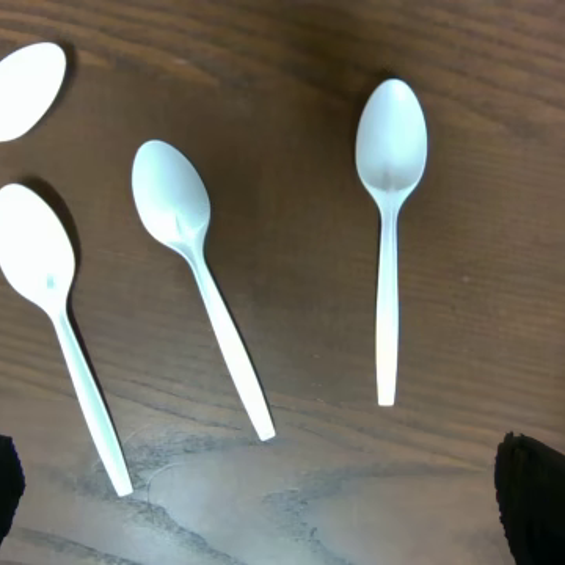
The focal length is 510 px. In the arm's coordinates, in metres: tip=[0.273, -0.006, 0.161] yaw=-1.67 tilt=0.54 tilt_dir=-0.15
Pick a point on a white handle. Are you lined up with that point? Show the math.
White handle: pixel (88, 394)
Where the gripper would land: (241, 375)
Error right in the image ≈ -0.079 m
Error up in the image ≈ -0.011 m
Image right, in the arm's axes = (cos(yaw), sin(yaw)) = (cos(-1.67), sin(-1.67)) = (-0.099, -0.995)
Image up, in the arm's axes = (-sin(yaw), cos(yaw)) = (0.995, -0.099)
Move = error right * image right + error up * image up = -0.079 * (-0.099, -0.995) + (-0.011) * (0.995, -0.099) = (-0.003, 0.080) m
Goal = tip + move = (0.273, -0.006) + (-0.003, 0.080) = (0.270, 0.074) m
Distance to move = sqrt((-0.003)^2 + 0.080^2) = 0.080 m
Lined up (within 0.02 m)? 0.080 >= 0.02, so no
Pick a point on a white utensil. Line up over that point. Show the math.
White utensil: pixel (19, 87)
Where the gripper would land: (241, 375)
Error right in the image ≈ -0.117 m
Error up in the image ≈ 0.148 m
Image right, in the arm's axes = (cos(yaw), sin(yaw)) = (cos(-1.67), sin(-1.67)) = (-0.099, -0.995)
Image up, in the arm's axes = (-sin(yaw), cos(yaw)) = (0.995, -0.099)
Move = error right * image right + error up * image up = -0.117 * (-0.099, -0.995) + 0.148 * (0.995, -0.099) = (0.159, 0.102) m
Goal = tip + move = (0.273, -0.006) + (0.159, 0.102) = (0.432, 0.096) m
Distance to move = sqrt(0.159^2 + 0.102^2) = 0.189 m
Lined up to begin with (within 0.02 m)? 0.189 >= 0.02, so no
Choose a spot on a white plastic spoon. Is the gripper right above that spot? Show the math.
White plastic spoon: pixel (393, 135)
Where the gripper would land: (241, 375)
Error right in the image ≈ 0.077 m
Error up in the image ≈ 0.124 m
Image right, in the arm's axes = (cos(yaw), sin(yaw)) = (cos(-1.67), sin(-1.67)) = (-0.099, -0.995)
Image up, in the arm's axes = (-sin(yaw), cos(yaw)) = (0.995, -0.099)
Move = error right * image right + error up * image up = 0.077 * (-0.099, -0.995) + 0.124 * (0.995, -0.099) = (0.116, -0.089) m
Goal = tip + move = (0.273, -0.006) + (0.116, -0.089) = (0.389, -0.095) m
Distance to move = sqrt(0.116^2 + (-0.089)^2) = 0.146 m
Lined up (within 0.02 m)? 0.146 >= 0.02, so no
